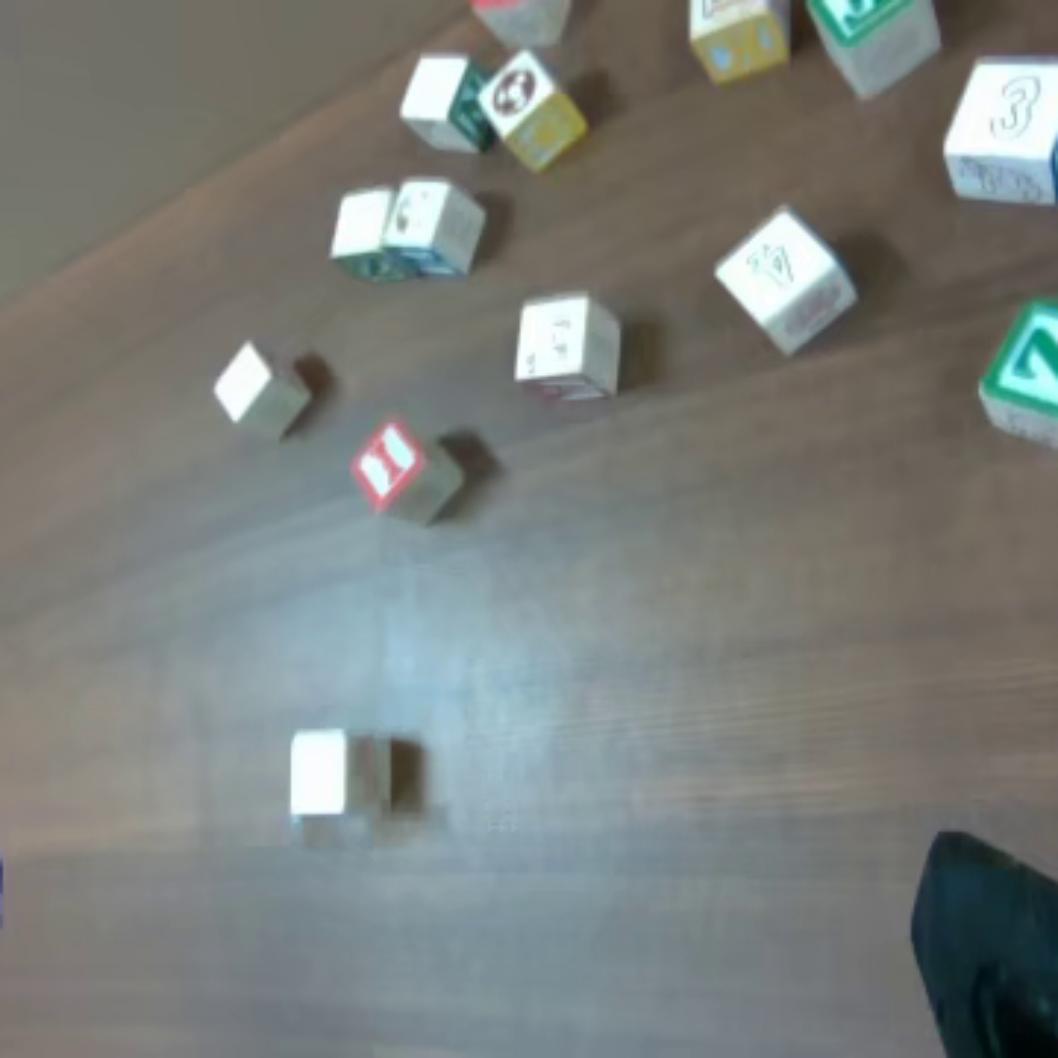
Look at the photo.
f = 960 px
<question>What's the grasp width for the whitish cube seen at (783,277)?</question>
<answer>3.9 centimeters</answer>
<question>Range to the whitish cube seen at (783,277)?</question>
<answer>31.2 centimeters</answer>
